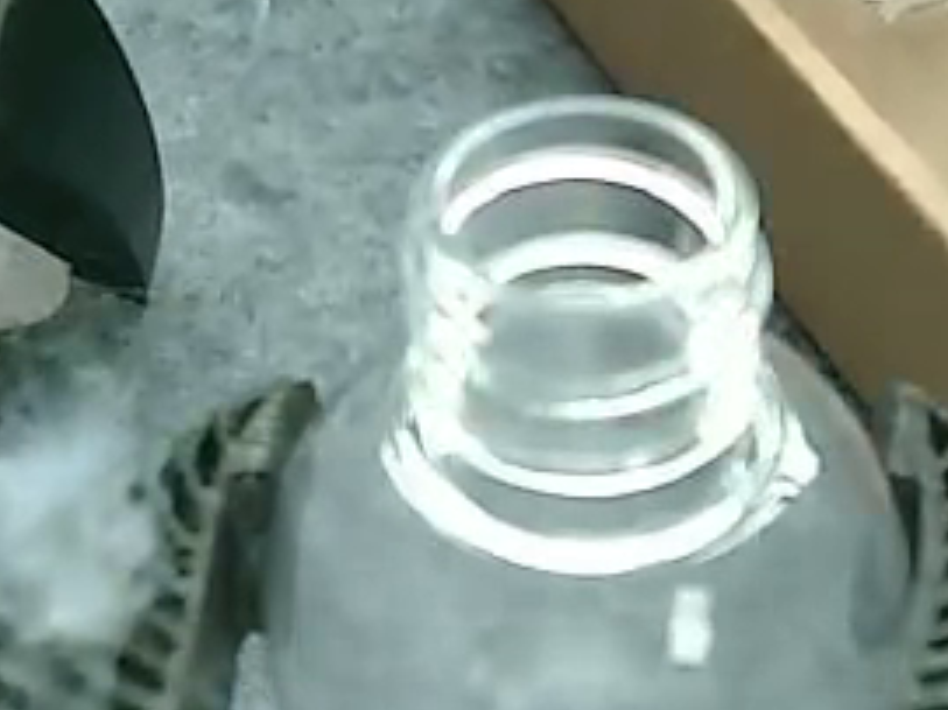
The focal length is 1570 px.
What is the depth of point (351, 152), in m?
0.234
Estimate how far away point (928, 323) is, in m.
0.188
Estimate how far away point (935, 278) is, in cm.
18.3
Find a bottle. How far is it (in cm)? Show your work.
Pixel: (589, 578)
Edge pixels: (285, 529), (897, 529)
Apparent span = 897 − 285 = 612 px
True span ≈ 4.1 cm
Depth = focal length × true span ÷ apparent span = 1570 × 4.1 ÷ 612 = 10.5 cm
